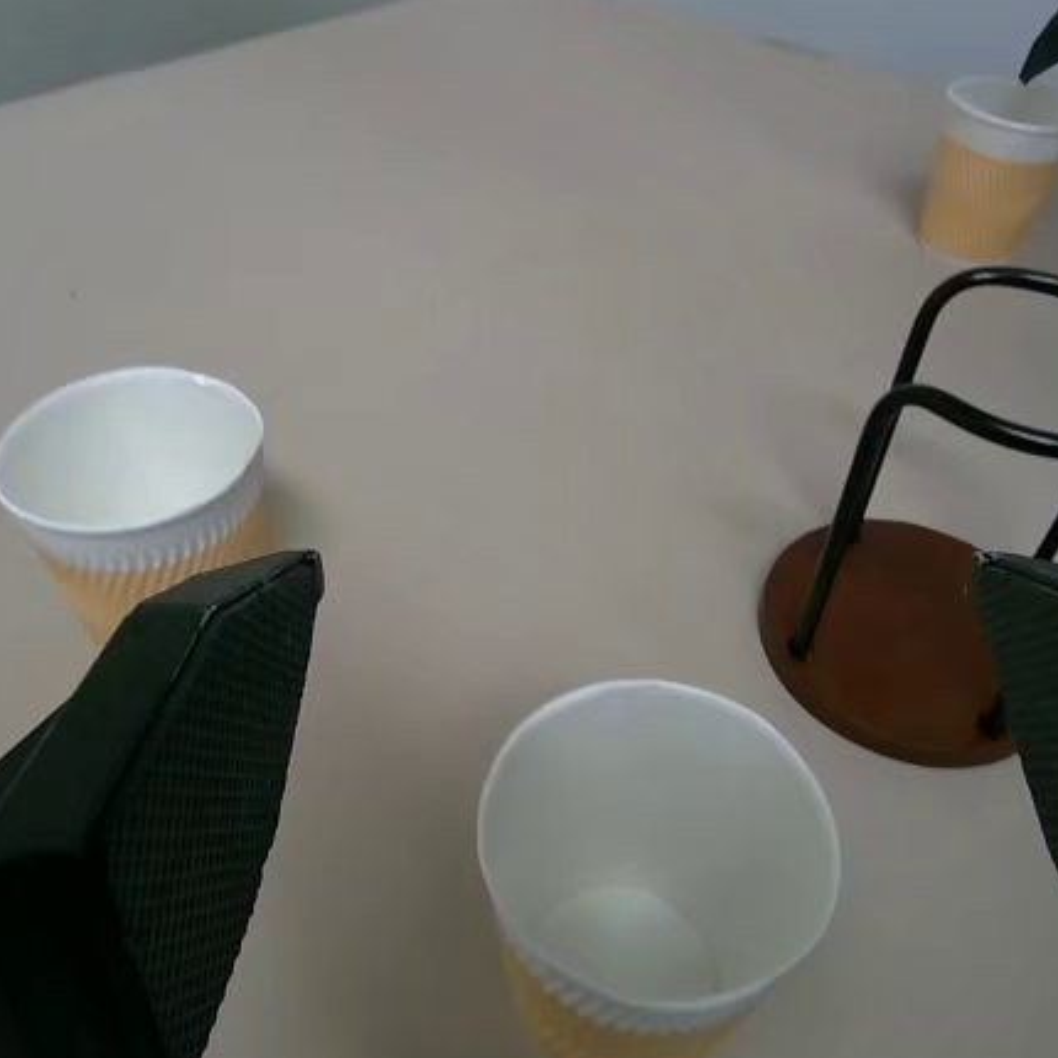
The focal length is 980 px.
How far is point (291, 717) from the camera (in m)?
0.093
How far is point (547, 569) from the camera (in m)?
0.348
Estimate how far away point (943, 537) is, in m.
0.350
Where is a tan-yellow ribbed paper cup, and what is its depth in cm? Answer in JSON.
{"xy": [655, 830], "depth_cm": 23.0}
